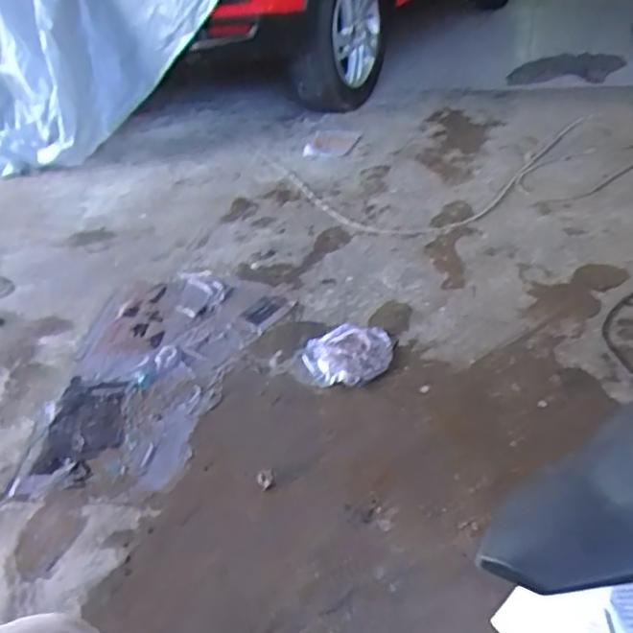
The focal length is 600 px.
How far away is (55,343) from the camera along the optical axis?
4.843 ft

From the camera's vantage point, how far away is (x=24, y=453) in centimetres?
121.1

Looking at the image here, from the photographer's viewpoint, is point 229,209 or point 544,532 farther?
point 229,209

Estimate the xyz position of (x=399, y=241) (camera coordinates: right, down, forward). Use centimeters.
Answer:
(24.4, -22.2, 175.4)

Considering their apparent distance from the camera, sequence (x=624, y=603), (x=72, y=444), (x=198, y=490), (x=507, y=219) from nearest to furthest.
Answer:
(x=624, y=603) < (x=198, y=490) < (x=72, y=444) < (x=507, y=219)

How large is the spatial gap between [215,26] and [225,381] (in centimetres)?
154.0

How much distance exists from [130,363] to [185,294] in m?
0.296

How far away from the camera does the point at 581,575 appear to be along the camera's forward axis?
1.165 ft

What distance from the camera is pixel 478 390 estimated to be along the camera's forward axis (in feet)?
4.044

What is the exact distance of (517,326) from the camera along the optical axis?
138.4cm

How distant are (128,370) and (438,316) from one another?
745 millimetres

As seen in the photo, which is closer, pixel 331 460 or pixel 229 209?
pixel 331 460

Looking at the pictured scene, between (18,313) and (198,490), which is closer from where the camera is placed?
(198,490)

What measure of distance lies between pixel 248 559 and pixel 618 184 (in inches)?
70.64

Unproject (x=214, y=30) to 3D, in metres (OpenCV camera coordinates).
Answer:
(-0.389, -1.091, 2.270)

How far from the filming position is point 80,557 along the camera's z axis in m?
0.986

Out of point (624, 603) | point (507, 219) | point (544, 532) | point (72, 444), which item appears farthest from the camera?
point (507, 219)

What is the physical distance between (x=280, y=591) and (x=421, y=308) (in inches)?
30.98

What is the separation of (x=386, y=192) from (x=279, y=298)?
0.751 metres

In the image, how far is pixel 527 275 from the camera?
5.170 ft

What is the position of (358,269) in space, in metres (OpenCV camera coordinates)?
(0.115, -0.131, 1.647)

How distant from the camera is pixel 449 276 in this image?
158.3cm

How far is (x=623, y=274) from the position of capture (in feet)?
5.042
